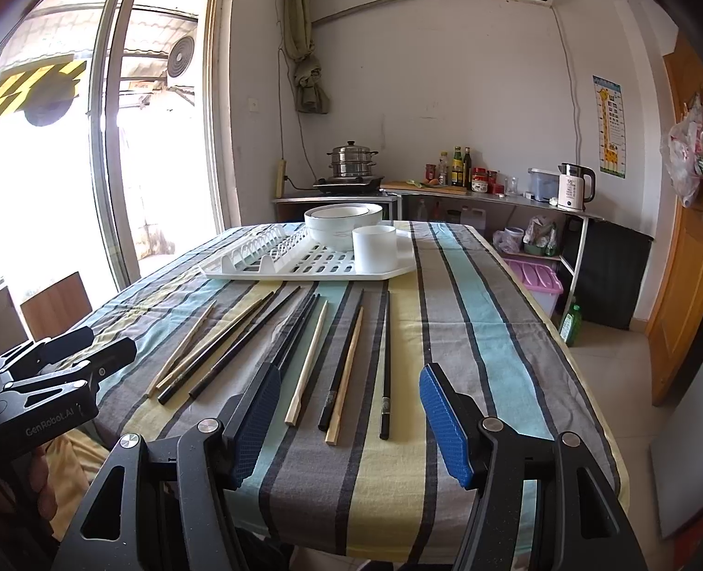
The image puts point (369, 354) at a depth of 27 cm.
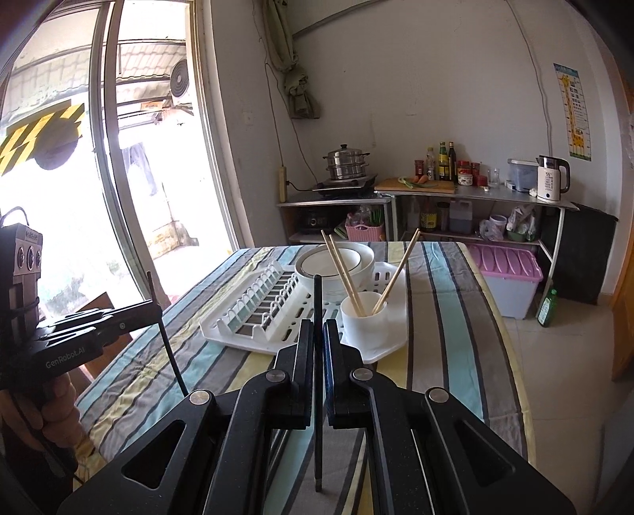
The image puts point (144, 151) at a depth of 203 cm.
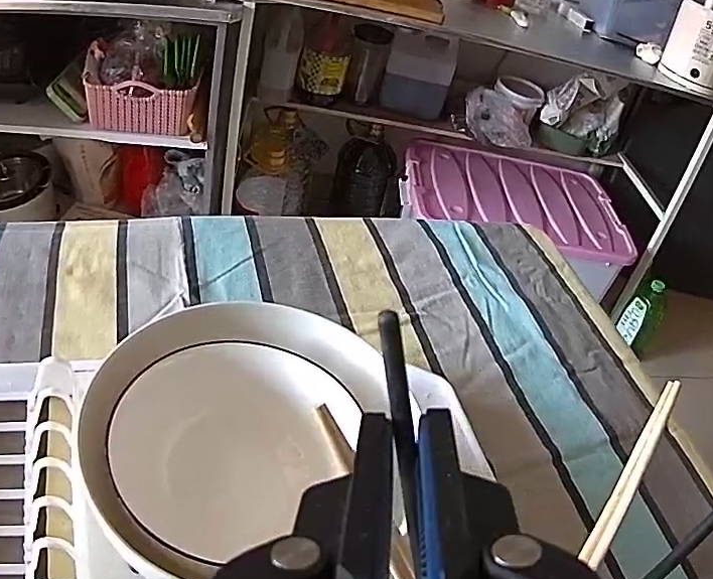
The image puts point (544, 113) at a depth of 145 cm.
